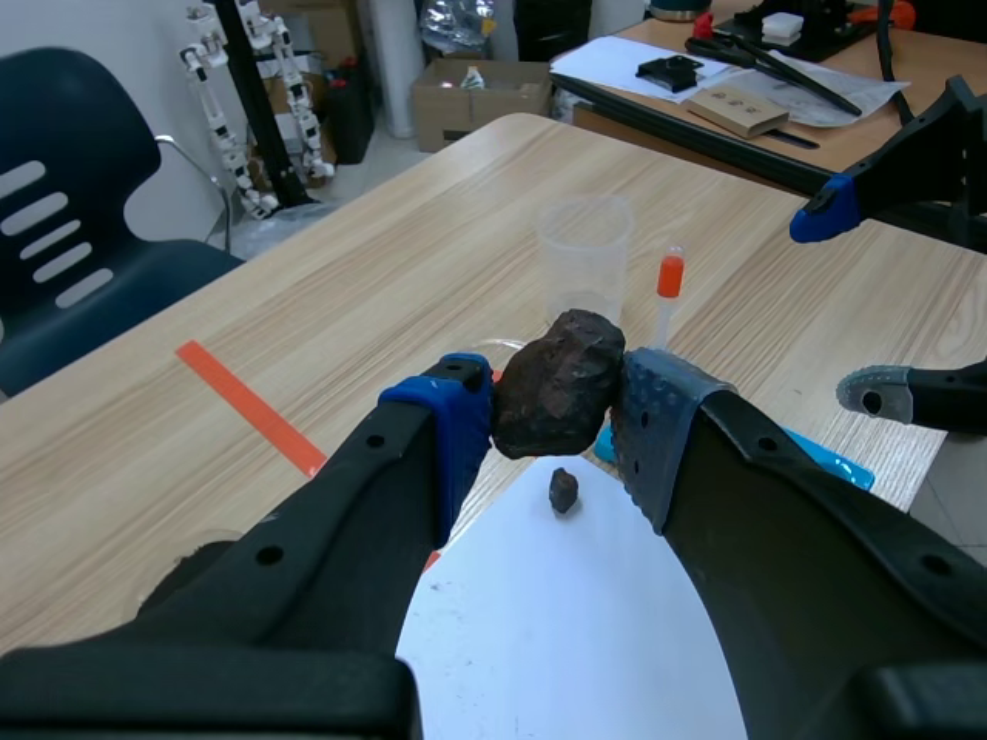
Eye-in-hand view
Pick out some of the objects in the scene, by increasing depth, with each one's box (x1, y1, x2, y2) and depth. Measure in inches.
blue plastic object: [378, 353, 492, 547], 4.9 in
blue plastic object: [790, 174, 862, 244], 11.2 in
orange-capped tube: [652, 245, 685, 350], 12.6 in
white paper sheet: [398, 456, 746, 740], 13.8 in
small dark stone: [549, 467, 578, 515], 15.1 in
clear plastic cup: [537, 196, 634, 324], 19.8 in
cardboard box: [683, 85, 788, 139], 30.3 in
white paper sheet: [720, 51, 908, 128], 31.3 in
white paper sheet: [551, 37, 733, 103], 37.7 in
dark blue chair: [0, 48, 242, 396], 37.8 in
white robot figure: [180, 0, 335, 219], 64.0 in
cardboard box: [412, 59, 551, 153], 82.8 in

